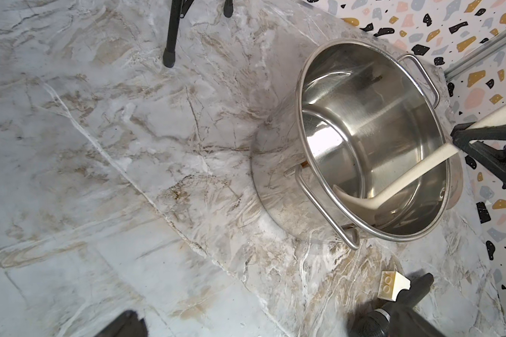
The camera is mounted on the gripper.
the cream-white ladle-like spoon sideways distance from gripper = right by 0.24 m
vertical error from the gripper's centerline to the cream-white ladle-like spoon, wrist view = up by 0.02 m
